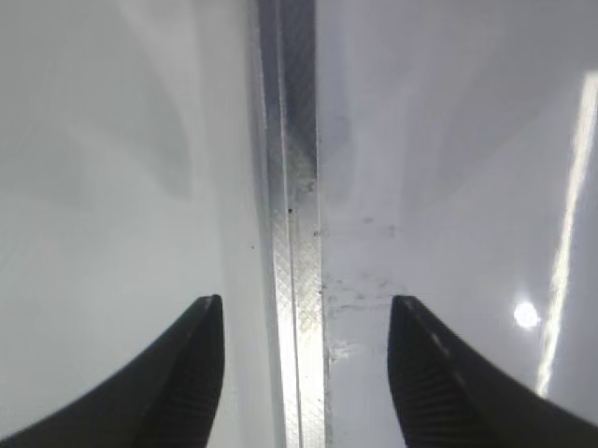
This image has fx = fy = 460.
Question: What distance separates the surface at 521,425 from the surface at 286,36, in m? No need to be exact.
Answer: 0.10 meters

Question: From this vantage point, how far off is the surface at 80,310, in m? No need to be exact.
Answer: 0.15 meters

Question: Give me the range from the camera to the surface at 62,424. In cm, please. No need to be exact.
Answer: 7 centimeters

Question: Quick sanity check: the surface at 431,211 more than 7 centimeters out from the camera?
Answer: yes

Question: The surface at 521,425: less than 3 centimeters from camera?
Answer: no

